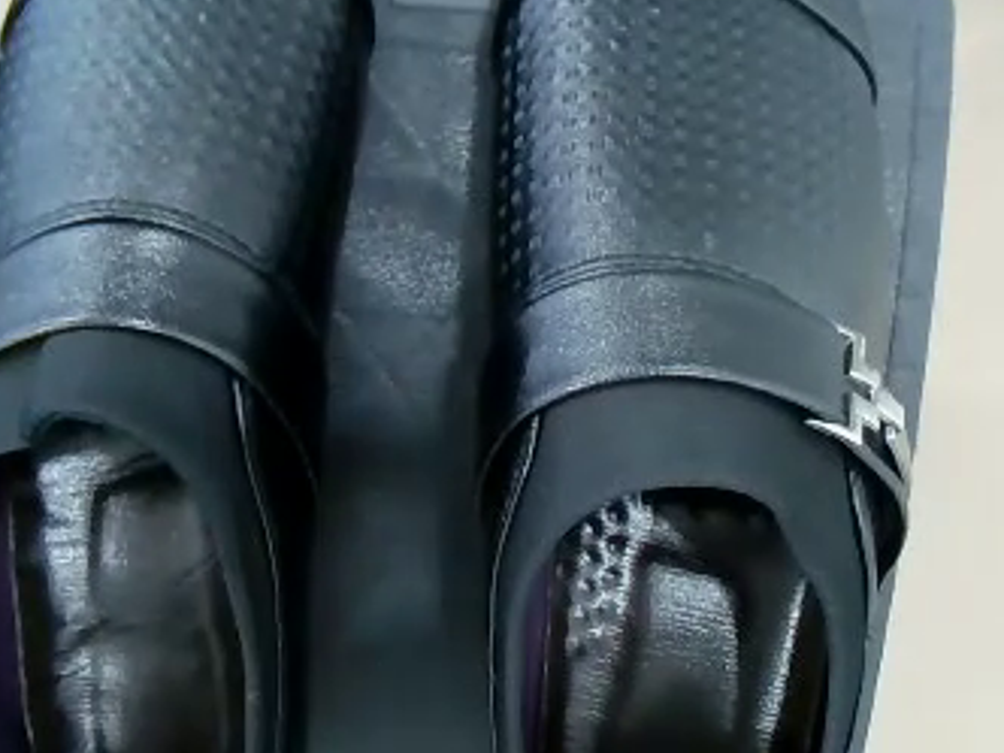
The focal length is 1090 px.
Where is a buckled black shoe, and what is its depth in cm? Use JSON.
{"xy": [697, 473], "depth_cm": 16.3}
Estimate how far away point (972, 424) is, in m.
0.35
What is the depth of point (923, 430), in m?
0.35
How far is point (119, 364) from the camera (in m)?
0.16
